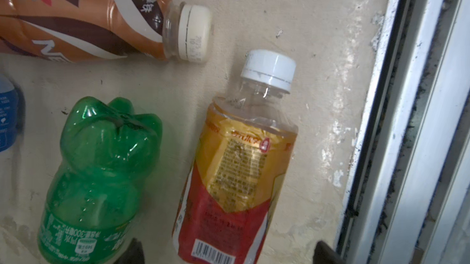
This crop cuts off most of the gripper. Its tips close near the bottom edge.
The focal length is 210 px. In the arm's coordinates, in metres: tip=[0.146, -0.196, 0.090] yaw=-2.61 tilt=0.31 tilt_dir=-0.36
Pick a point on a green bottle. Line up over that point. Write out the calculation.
Green bottle: at (111, 139)
Going straight down, the gripper lands at: (234, 219)
Gap right in the picture ≈ -0.074 m
Gap up in the picture ≈ 0.036 m
Picture right, in the arm's axes = (cos(yaw), sin(yaw)) = (cos(-2.61), sin(-2.61)) = (-0.862, -0.507)
Picture up, in the arm's axes = (-sin(yaw), cos(yaw)) = (0.507, -0.862)
Move = gap right · picture right + gap up · picture up = -0.074 · (-0.862, -0.507) + 0.036 · (0.507, -0.862) = (0.082, 0.006) m
Goal = tip + move = (0.146, -0.196) + (0.082, 0.006) = (0.228, -0.190) m
Length of the move = √(0.082² + 0.006²) = 0.082 m
Lined up before the move (within 0.02 m)? 0.082 ≥ 0.02, so no
